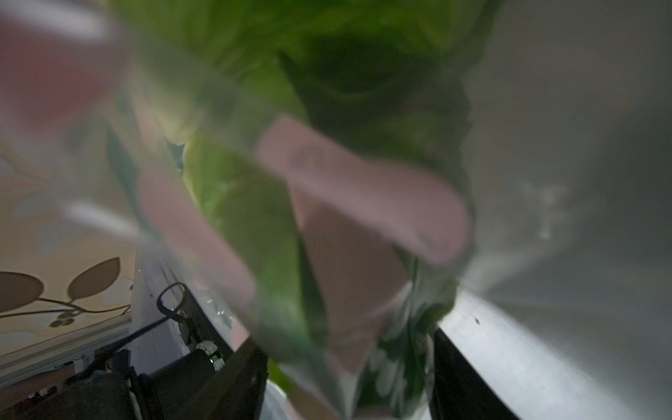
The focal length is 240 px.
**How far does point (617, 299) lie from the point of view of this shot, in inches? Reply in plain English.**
The camera sees point (617, 299) at a depth of 3.5 in.

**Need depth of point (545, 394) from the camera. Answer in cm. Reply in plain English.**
Along the camera's viewing axis, point (545, 394) is 10.3 cm out.

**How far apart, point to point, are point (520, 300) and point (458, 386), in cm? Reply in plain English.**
The distance of point (520, 300) from point (458, 386) is about 6.3 cm.

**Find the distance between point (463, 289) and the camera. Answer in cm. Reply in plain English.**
The estimated depth of point (463, 289) from the camera is 11.9 cm.

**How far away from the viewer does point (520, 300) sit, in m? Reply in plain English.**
The camera is separated from point (520, 300) by 0.106 m.

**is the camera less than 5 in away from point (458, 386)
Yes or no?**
Yes

